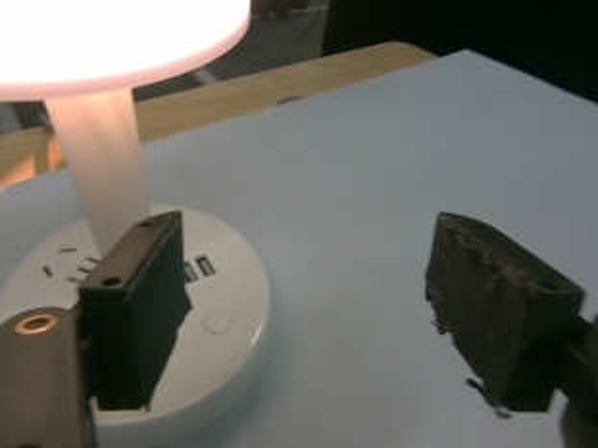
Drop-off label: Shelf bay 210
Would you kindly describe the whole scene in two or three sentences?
A pale, bluish-grey surface fills most of the view, with a wooden edge behind it and a dark background beyond. On the left is a glowing lamp whose round white base has sockets in it. Two dark, worn gripper fingers reach in from the left and right sides.
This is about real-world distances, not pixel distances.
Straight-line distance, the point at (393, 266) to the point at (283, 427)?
Approximately 0.114 m
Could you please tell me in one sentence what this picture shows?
A lit lamp with a round white base stands on a pale tabletop, seen between the two dark fingers of a gripper.
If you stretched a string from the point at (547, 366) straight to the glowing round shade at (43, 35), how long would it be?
Approximately 0.111 m
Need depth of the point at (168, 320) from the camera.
Approximately 0.085 m
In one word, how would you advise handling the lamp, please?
Gently
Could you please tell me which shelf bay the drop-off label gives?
Shelf bay 210
